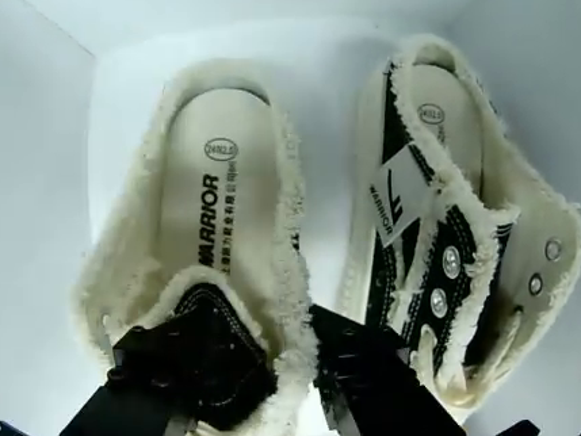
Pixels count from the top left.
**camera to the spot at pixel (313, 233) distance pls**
Approx. 17.3 centimeters.

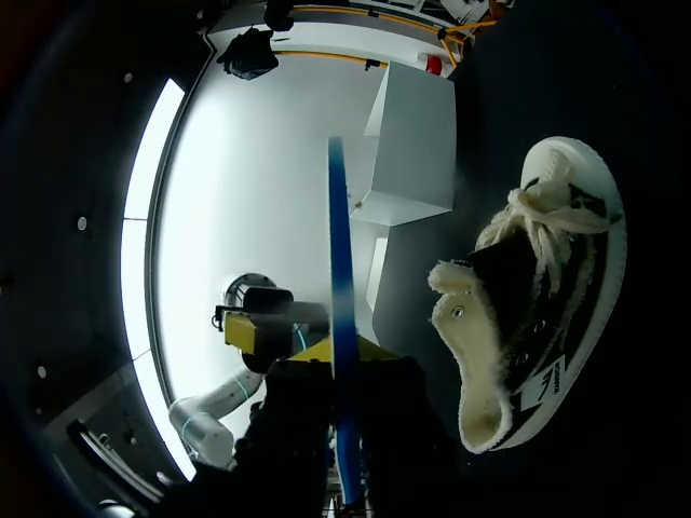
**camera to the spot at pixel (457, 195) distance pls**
Approx. 32.8 centimeters.

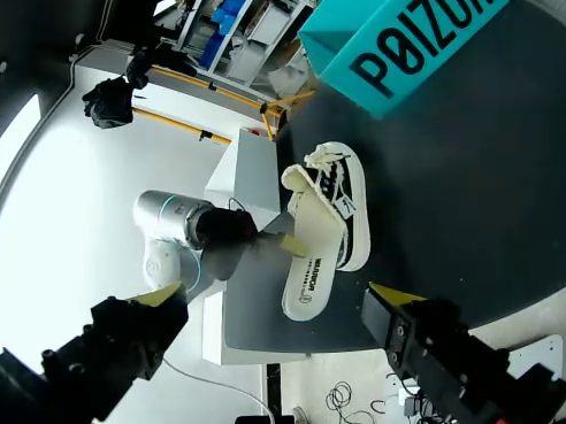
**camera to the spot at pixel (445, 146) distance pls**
Approx. 28.3 centimeters.

